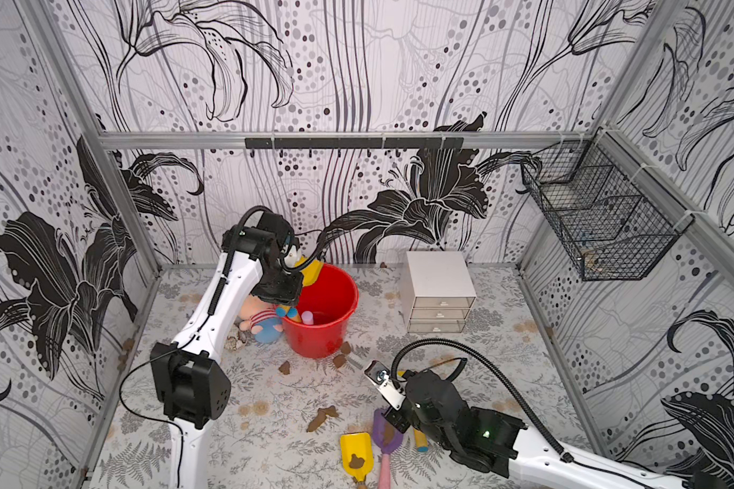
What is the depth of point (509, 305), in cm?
113.4
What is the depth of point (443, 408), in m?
0.556
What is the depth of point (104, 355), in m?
1.003
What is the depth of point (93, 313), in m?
0.951
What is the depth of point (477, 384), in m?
0.971
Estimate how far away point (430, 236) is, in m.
1.193
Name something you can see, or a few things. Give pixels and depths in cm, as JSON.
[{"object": "yellow trowel wooden handle", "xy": [357, 448], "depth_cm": 86.3}, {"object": "white mini drawer cabinet", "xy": [439, 293], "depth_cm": 97.3}]
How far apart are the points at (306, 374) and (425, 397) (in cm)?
47.2
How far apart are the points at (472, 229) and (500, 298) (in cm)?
22.3
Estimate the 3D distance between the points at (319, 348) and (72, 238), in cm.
62.6
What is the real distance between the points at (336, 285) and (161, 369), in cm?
51.4
